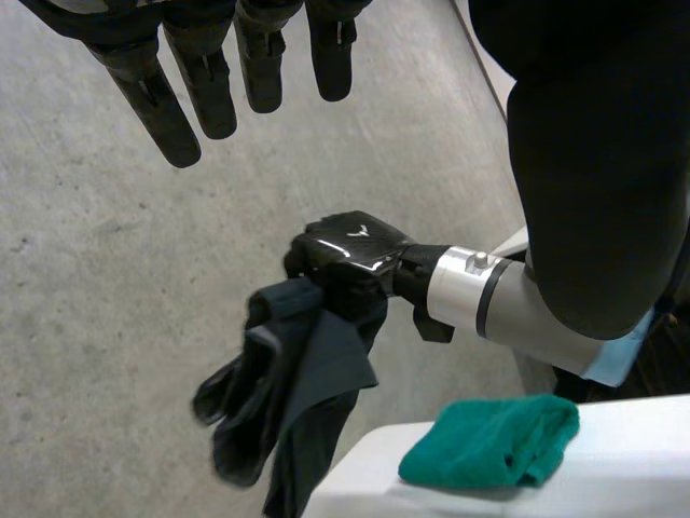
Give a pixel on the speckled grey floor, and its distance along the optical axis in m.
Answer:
(97, 281), 0.628 m

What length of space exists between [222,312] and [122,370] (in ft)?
0.629

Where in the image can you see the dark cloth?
(322, 367)

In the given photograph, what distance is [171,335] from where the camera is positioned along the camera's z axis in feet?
2.243

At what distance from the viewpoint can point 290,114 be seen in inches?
41.31

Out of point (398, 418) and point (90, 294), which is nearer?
point (90, 294)

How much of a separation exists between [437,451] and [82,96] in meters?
0.799

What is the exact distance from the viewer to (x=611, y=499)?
1.514 ft

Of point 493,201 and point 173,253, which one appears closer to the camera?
point 173,253

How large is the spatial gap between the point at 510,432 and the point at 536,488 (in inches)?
2.74

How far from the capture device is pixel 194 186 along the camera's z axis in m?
0.793

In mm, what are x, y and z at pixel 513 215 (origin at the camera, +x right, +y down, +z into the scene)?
(803, -227, 2021)

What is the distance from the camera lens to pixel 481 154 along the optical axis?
1925 mm

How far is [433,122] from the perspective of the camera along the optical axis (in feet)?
5.438

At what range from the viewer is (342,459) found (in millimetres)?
851

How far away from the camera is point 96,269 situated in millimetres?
631

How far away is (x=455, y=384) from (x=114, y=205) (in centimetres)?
100.0

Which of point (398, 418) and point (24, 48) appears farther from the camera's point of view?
point (398, 418)

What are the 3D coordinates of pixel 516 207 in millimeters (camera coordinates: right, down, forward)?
(845, -271, 2086)

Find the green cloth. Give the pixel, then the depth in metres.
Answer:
(490, 441), 0.559 metres
